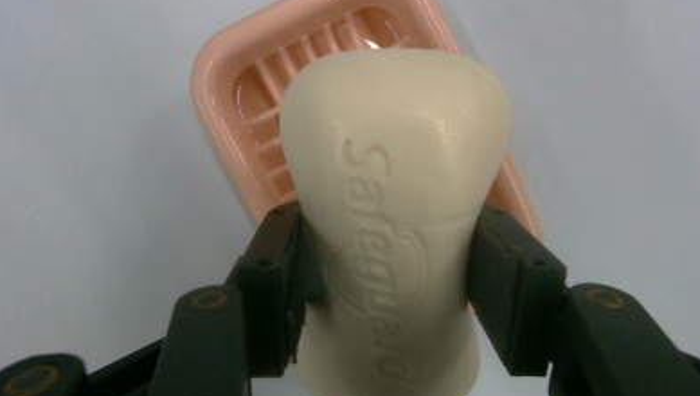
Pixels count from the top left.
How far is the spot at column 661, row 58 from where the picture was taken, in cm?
16.8 centimeters
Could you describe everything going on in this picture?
Two dark gripper fingers hold a cream-coloured bar of soap embossed with the word Safeguard. Behind it is a pink soap dish with slats, resting on a plain, pale surface.
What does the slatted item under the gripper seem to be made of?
It seems to be made of glossy plastic.
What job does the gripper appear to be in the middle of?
It appears to be picking up a bar of soap from its dish or placing it there.
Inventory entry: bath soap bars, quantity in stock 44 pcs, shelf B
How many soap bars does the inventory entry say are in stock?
The entry lists 44 pcs in stock.
